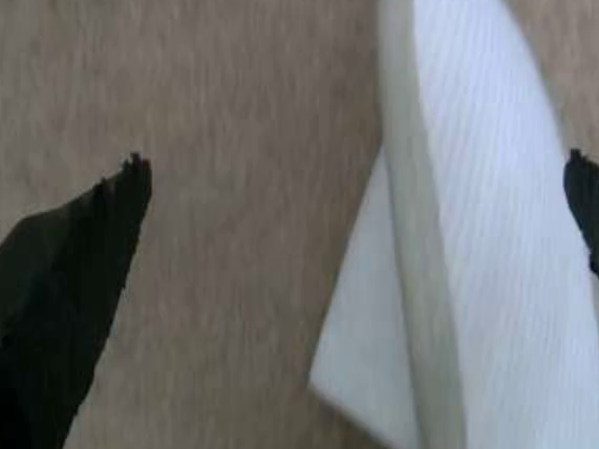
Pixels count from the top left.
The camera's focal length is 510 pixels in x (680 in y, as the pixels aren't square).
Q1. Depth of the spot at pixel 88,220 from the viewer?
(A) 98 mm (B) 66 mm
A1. (A) 98 mm

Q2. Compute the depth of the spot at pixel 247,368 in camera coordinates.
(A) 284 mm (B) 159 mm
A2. (B) 159 mm

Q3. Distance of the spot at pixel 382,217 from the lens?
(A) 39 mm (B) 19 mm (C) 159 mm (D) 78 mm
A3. (C) 159 mm

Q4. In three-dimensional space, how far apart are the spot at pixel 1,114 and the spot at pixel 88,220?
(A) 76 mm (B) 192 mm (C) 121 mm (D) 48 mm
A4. (A) 76 mm

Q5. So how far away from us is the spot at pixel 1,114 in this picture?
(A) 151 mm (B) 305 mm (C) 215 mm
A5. (A) 151 mm

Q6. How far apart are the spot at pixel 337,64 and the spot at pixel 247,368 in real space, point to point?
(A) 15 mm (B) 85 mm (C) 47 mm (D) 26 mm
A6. (B) 85 mm

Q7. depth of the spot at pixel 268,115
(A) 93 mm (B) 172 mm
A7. (B) 172 mm

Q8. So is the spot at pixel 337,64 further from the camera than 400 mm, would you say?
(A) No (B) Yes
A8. (A) No

